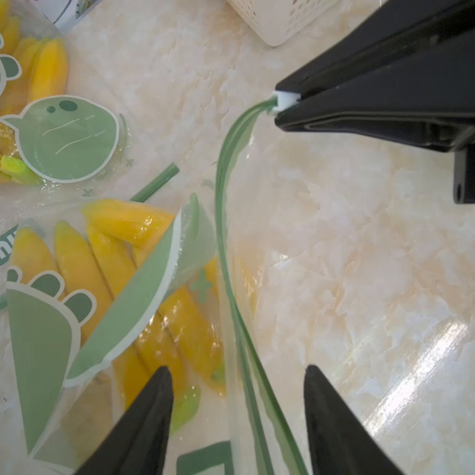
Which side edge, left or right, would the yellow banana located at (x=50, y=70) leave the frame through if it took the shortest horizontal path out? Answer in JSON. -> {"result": "left"}
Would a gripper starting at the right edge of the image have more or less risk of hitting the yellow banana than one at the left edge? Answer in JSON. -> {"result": "less"}
